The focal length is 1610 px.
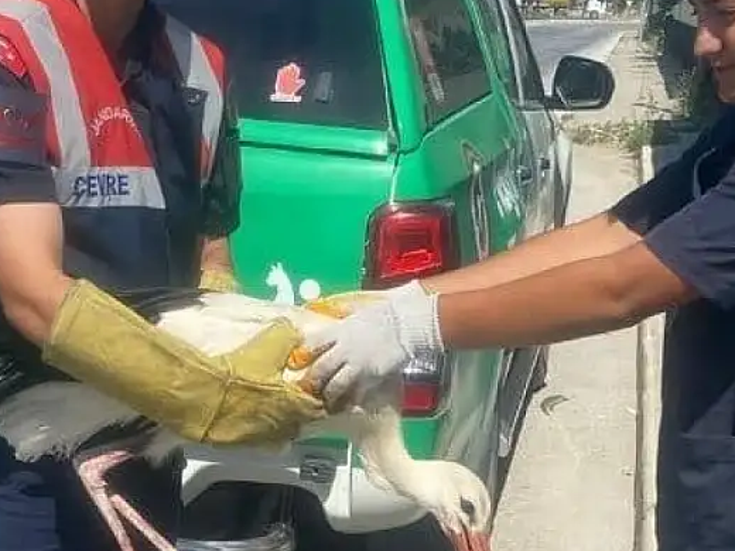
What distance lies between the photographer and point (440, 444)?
3.72 m

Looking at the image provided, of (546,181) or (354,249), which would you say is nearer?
(354,249)

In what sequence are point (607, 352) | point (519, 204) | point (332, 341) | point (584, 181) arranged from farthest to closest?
point (584, 181)
point (607, 352)
point (519, 204)
point (332, 341)

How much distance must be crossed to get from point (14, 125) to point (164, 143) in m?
0.44

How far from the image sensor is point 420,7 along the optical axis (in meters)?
4.41

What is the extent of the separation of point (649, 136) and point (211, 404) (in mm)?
15316

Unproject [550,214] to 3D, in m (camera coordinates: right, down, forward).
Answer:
(0.76, -0.25, 6.69)

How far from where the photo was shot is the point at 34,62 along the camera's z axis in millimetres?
2429

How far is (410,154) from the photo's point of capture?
3.68 metres

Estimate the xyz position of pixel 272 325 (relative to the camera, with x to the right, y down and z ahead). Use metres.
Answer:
(-0.14, 0.08, 2.41)

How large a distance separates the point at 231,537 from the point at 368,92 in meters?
1.10

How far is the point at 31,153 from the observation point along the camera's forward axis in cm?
237

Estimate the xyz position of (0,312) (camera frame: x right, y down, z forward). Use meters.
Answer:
(-0.57, 0.06, 2.52)

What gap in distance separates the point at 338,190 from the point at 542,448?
339 centimetres

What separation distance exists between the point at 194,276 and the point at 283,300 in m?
0.58

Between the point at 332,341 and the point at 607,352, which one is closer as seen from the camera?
the point at 332,341

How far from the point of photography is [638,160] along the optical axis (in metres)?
16.2

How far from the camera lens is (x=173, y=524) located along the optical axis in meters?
2.99

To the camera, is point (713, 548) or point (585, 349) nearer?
point (713, 548)

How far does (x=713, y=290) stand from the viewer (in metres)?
2.24

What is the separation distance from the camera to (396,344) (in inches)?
92.4

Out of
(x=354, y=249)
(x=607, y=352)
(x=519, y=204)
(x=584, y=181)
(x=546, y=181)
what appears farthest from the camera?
(x=584, y=181)

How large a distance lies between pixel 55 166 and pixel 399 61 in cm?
158
